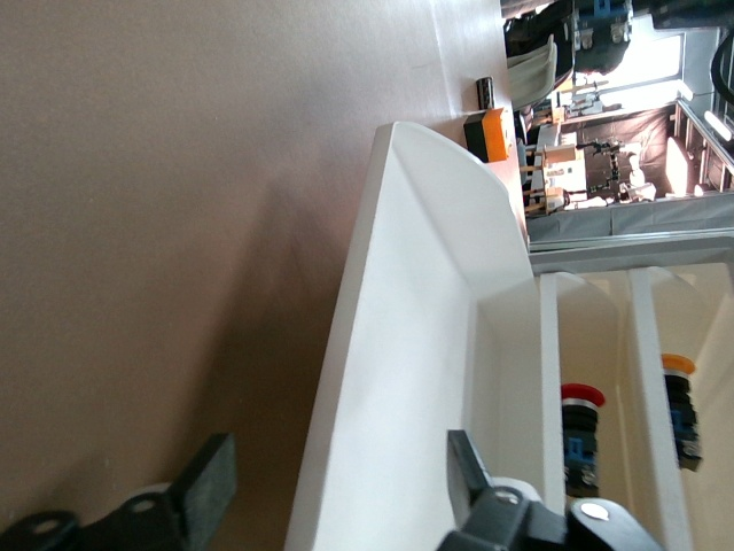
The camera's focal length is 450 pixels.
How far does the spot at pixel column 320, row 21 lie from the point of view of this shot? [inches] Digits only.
13.9
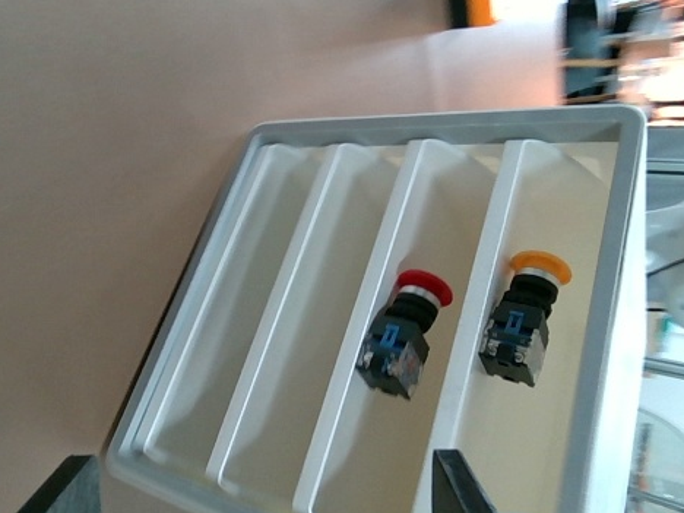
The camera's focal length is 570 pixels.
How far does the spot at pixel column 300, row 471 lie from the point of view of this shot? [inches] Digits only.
13.2
